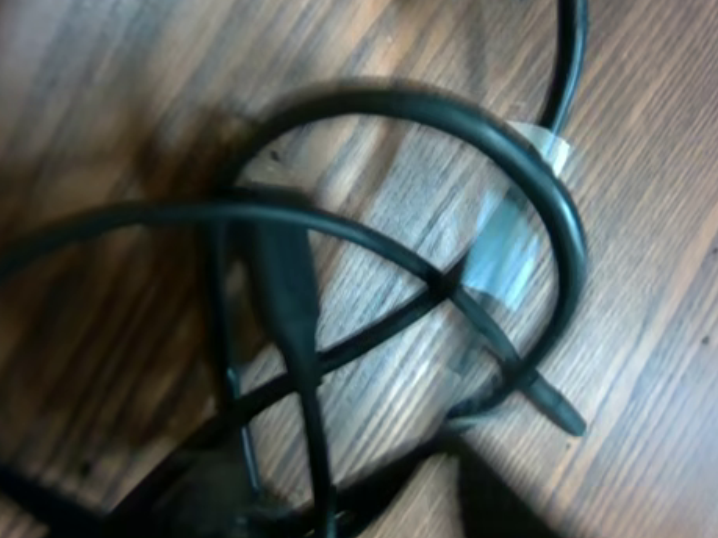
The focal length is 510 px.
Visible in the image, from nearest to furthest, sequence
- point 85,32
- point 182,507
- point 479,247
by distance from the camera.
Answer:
point 182,507 → point 85,32 → point 479,247

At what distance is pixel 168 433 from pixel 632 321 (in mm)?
142

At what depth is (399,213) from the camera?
11.8 centimetres

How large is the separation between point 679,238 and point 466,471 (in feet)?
0.42

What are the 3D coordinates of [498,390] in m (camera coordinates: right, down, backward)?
(0.041, 0.036, -0.149)

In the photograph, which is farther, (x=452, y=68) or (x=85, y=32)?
(x=452, y=68)

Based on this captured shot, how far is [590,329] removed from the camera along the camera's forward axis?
15.7cm

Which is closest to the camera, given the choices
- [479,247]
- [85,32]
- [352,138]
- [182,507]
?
[182,507]

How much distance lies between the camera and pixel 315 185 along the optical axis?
10.8 cm

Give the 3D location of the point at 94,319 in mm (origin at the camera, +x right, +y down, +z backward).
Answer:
(-52, 10, -99)

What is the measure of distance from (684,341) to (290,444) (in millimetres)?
143

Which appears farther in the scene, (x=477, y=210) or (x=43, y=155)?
(x=477, y=210)

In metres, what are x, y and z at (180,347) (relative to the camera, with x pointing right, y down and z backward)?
(-0.038, 0.017, -0.107)

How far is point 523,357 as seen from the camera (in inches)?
5.88

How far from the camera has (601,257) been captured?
149 mm

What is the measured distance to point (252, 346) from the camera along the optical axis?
11.3cm

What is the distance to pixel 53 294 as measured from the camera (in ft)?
0.31

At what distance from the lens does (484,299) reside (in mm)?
136

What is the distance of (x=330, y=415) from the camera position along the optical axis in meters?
0.13

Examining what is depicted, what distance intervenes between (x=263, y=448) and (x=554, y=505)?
0.379 feet

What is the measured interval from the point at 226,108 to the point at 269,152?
0.039 feet

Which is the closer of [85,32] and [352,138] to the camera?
[85,32]

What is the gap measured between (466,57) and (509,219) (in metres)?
0.04
